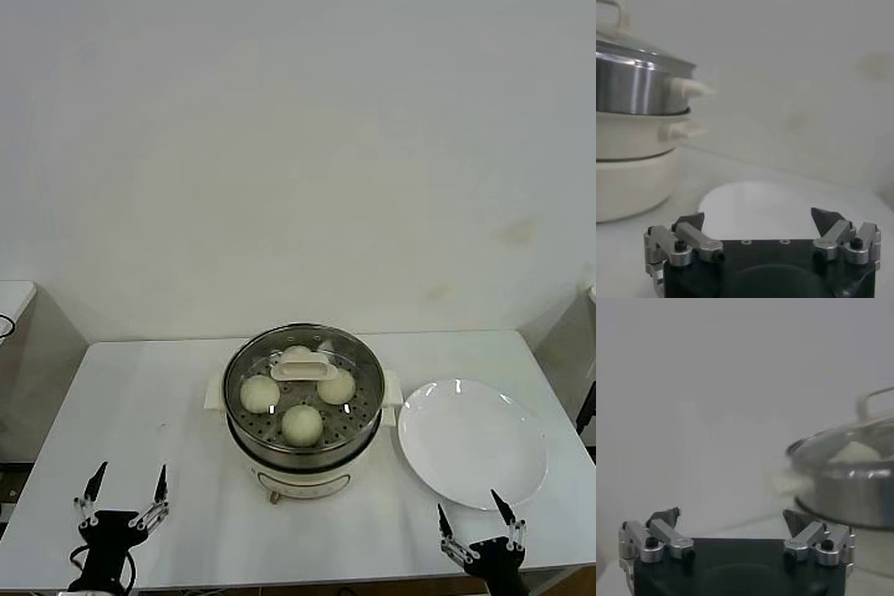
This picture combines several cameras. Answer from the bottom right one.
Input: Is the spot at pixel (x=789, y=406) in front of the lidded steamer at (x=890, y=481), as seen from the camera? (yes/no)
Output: no
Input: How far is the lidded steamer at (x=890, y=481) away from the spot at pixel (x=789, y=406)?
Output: roughly 437 mm
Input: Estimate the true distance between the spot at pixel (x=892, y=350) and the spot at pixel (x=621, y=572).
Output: roughly 837 mm
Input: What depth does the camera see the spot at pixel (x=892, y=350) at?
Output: roughly 706 mm
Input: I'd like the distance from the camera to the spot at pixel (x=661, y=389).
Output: roughly 625 mm
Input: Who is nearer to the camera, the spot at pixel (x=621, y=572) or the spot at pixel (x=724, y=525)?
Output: the spot at pixel (x=621, y=572)
